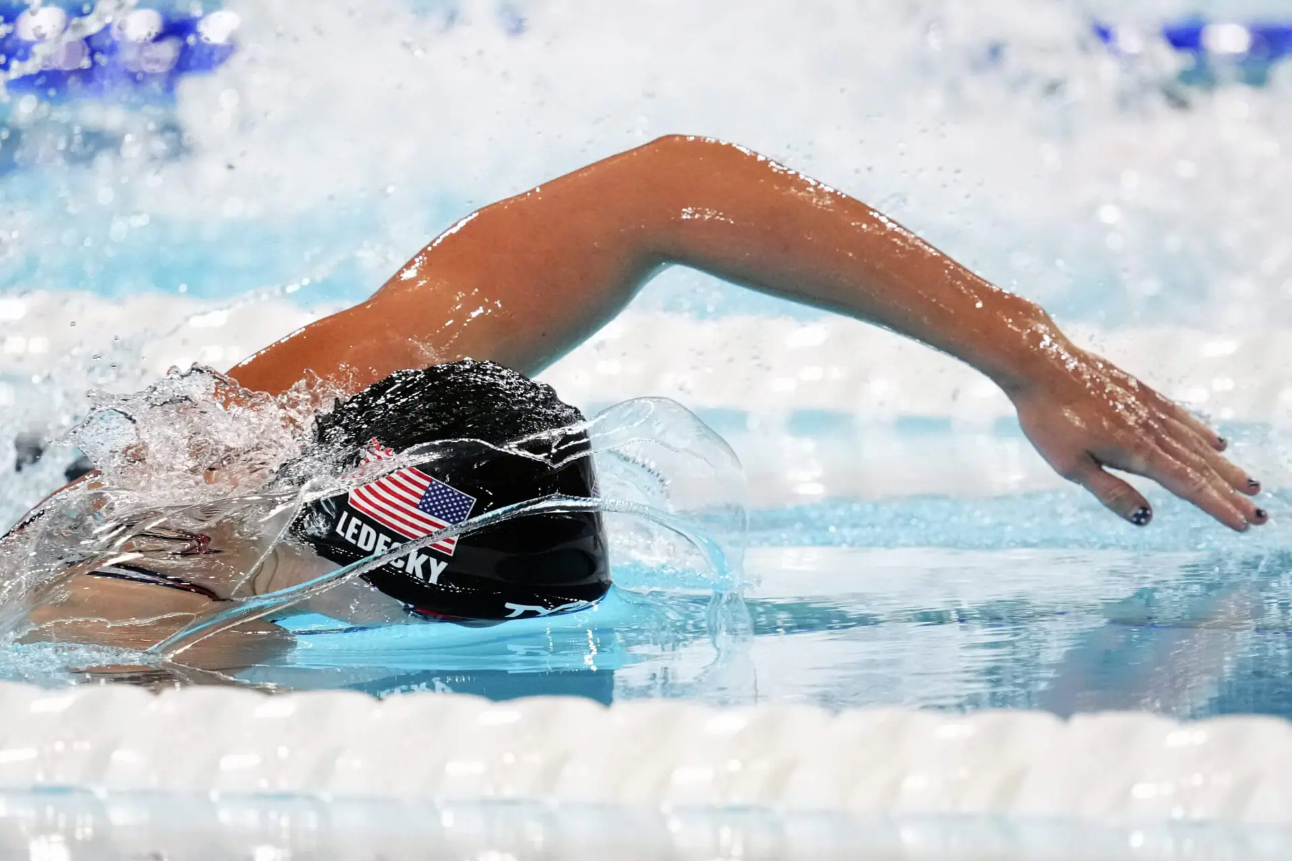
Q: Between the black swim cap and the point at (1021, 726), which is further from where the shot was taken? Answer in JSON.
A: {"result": "black swim cap"}
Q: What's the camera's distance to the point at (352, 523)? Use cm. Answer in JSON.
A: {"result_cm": 136}
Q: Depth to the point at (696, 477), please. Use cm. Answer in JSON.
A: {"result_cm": 147}
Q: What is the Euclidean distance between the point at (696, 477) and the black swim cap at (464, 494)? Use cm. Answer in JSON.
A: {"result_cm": 18}
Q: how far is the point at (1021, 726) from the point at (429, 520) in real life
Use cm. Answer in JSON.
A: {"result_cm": 44}
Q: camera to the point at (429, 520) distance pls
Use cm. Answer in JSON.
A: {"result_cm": 136}
